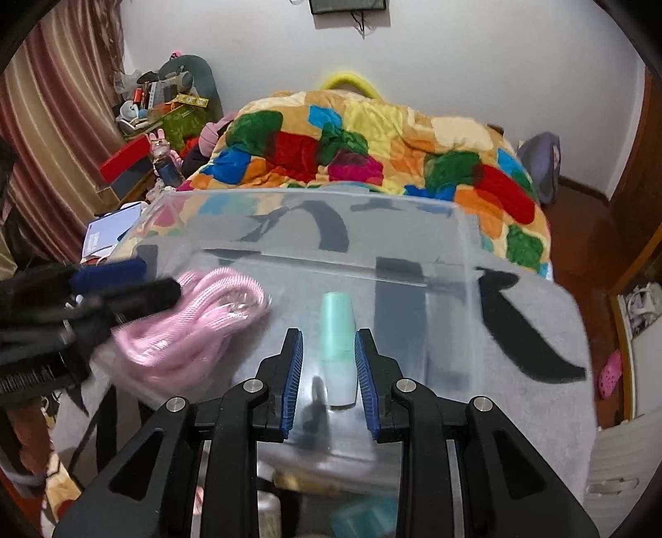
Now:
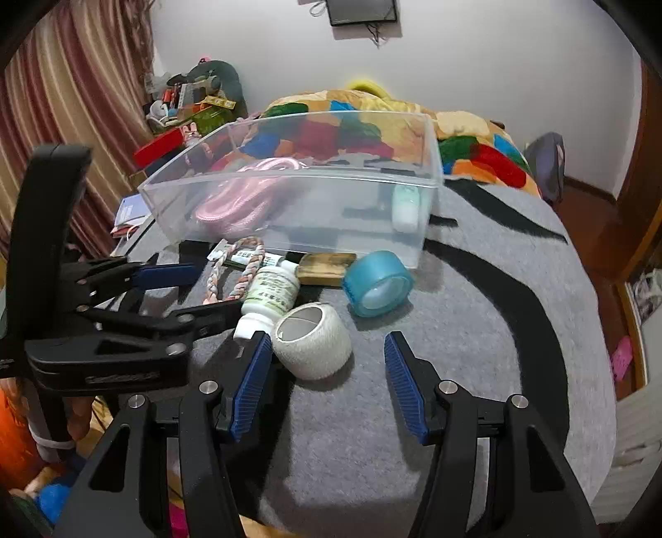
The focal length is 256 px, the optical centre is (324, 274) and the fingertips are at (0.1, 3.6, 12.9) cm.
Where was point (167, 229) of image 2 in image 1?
[106, 367]
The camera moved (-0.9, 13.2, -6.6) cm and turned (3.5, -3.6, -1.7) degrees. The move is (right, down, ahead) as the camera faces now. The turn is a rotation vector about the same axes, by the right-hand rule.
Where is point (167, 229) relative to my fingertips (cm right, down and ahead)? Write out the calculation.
In image 1: (106, 367)
Lens distortion: too large to triangulate
Depth ≈ 23.1 cm
Right of the camera ≈ -16.7 cm
Down from the camera ≈ -4.8 cm
Offset = (right, down, depth) − fingertips = (-16.7, -4.8, 23.1) − (0.1, 3.6, 12.9) = (-16.8, -8.4, 10.2) cm
Would closing now pinch that exact spot? no
